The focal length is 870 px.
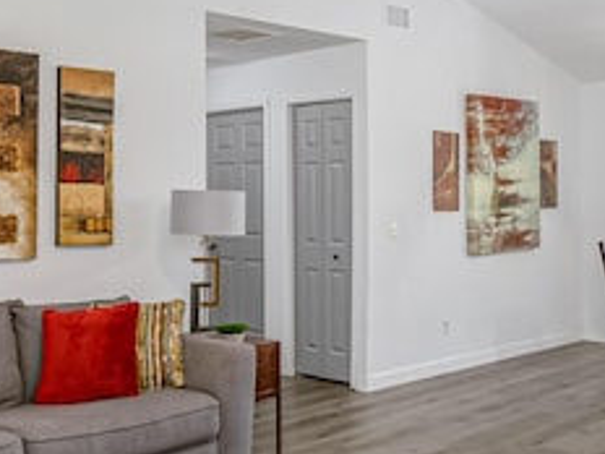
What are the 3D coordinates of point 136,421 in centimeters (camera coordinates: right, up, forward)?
(-65, -76, 336)

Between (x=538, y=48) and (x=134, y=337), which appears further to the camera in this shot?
(x=538, y=48)

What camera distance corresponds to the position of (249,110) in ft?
22.5

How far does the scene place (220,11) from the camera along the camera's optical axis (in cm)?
503

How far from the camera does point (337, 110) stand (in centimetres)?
623

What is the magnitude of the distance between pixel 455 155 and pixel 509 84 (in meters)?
1.07

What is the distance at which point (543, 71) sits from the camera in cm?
792

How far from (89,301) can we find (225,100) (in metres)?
3.13

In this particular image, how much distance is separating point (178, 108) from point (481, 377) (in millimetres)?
3200

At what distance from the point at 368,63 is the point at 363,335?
187 centimetres

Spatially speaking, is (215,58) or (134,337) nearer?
(134,337)

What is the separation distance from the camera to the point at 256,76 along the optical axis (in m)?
6.77

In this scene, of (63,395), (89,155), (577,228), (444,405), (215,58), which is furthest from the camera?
(577,228)

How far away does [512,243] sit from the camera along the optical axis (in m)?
7.42

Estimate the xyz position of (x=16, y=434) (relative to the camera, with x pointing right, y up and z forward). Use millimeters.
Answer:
(-1034, -749, 3060)

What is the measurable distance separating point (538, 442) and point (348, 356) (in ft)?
5.50

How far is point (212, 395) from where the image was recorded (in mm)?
3735

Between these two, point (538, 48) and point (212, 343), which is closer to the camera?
point (212, 343)

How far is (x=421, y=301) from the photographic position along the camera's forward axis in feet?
21.3

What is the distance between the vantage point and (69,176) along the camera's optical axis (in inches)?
169

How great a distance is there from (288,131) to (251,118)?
419 millimetres

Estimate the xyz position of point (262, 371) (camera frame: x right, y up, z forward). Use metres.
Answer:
(-0.21, -0.73, 4.38)

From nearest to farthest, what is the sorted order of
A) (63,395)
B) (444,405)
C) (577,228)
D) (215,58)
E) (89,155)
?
(63,395)
(89,155)
(444,405)
(215,58)
(577,228)
